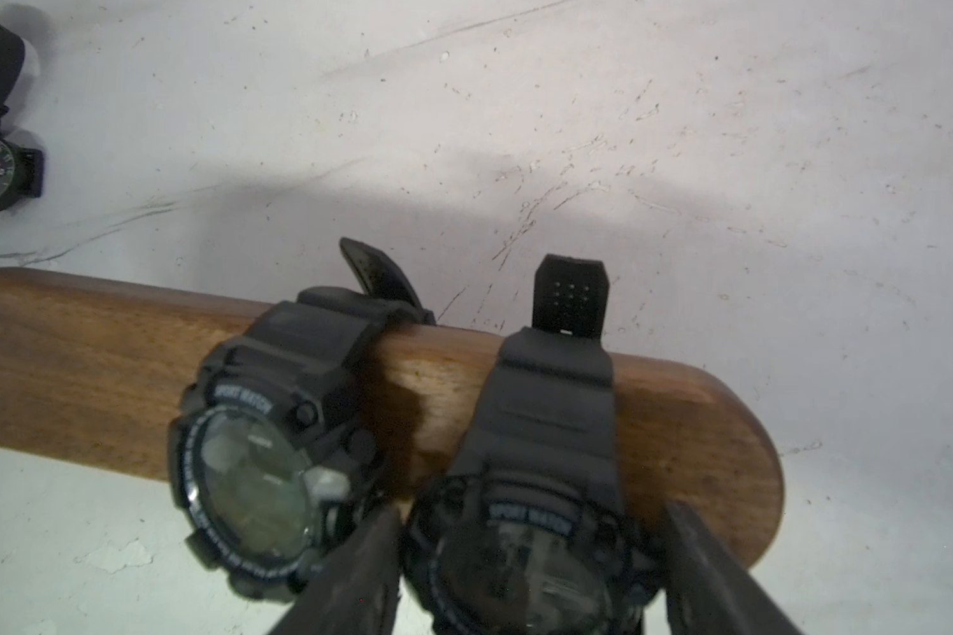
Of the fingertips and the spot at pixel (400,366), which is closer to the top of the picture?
The spot at pixel (400,366) is closer to the top edge than the fingertips.
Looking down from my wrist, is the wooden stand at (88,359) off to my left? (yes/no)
yes
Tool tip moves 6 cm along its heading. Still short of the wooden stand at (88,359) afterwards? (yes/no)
no
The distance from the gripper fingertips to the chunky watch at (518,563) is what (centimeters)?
That's about 1.2 cm.
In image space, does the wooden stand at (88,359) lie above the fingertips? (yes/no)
Yes.
